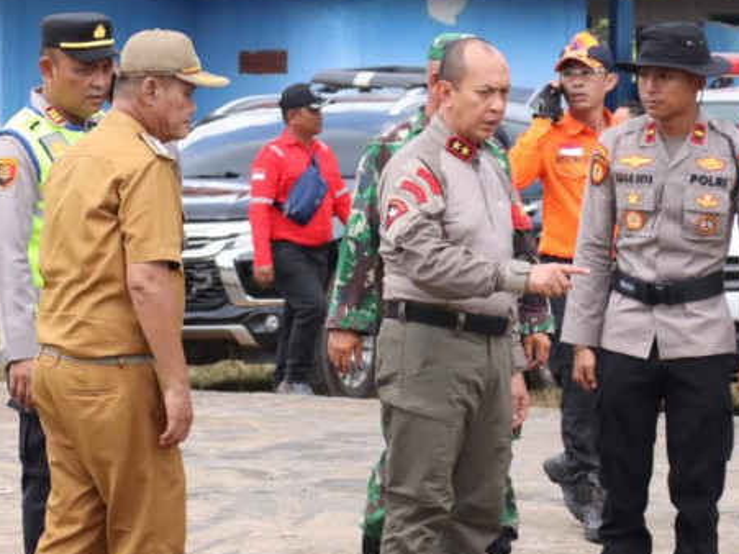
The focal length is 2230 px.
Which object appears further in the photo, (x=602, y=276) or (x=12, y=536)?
(x=12, y=536)

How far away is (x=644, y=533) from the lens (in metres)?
6.85

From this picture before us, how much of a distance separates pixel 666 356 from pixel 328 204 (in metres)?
6.22

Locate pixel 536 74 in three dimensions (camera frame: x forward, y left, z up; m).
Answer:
(20.79, -1.56, 1.89)

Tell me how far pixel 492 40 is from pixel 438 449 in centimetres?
1446

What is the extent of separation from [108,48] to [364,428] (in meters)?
4.96

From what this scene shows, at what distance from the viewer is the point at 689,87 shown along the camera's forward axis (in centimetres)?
684

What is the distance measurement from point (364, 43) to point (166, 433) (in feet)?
46.0

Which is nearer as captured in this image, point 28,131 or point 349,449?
point 28,131

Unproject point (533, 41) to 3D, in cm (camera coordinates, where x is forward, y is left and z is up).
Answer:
(2075, -153, 219)

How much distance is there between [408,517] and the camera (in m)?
6.47

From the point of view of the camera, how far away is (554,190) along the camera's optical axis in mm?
8834

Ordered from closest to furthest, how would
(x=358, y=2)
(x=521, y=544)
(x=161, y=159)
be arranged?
(x=161, y=159)
(x=521, y=544)
(x=358, y=2)

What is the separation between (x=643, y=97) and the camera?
686cm

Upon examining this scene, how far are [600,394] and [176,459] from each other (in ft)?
4.92

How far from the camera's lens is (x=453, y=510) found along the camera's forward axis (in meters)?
6.63

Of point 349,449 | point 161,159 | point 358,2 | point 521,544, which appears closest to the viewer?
point 161,159

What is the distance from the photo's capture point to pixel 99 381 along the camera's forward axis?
5.93 metres

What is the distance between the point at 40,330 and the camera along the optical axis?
20.0 ft

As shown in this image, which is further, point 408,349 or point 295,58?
point 295,58

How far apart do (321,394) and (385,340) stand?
22.8 ft

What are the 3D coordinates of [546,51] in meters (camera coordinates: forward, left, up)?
(20.86, -1.66, 2.11)

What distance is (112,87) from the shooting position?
273 inches
